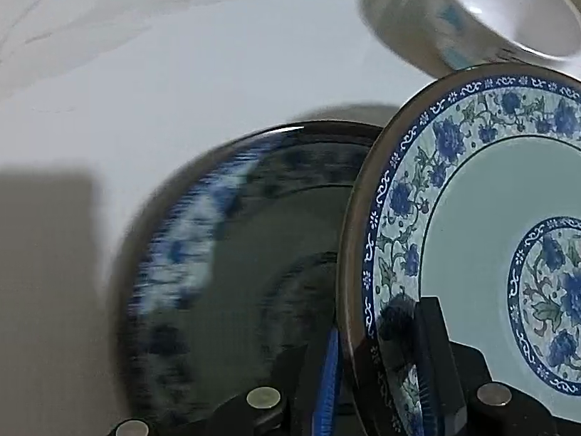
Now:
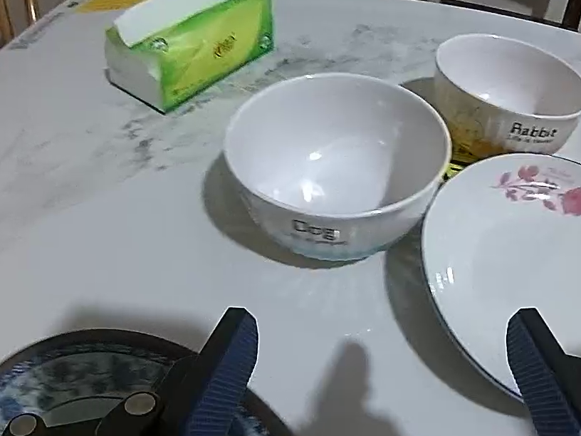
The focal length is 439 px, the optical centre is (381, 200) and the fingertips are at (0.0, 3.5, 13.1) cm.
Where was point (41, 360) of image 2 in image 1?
[272, 148]
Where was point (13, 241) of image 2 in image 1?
[150, 31]
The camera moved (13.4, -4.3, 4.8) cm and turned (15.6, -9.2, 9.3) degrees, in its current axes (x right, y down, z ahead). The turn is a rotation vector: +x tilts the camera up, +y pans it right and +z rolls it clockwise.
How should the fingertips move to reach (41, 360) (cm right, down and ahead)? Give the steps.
Match in image 1: (272, 148)
Lens distortion: too large to triangulate
Depth by eye ≈ 14.7 cm
Right of the camera ≈ -15.7 cm
Down from the camera ≈ 7.4 cm
From the fingertips = (right, down, depth) − fingertips = (-15.7, 7.4, 14.7) − (0.0, 3.5, 13.1) = (-15.7, 3.9, 1.6) cm
Between the fingers? no
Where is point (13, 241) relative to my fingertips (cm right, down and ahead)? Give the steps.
Match in image 1: (150, 31)
Lens distortion: too large to triangulate
Depth by eye ≈ 21.7 cm
Right of the camera ≈ -24.7 cm
Down from the camera ≈ 2.7 cm
From the fingertips = (right, down, depth) − fingertips = (-24.7, 2.7, 21.7) − (0.0, 3.5, 13.1) = (-24.7, -0.8, 8.6) cm
Between the fingers? no
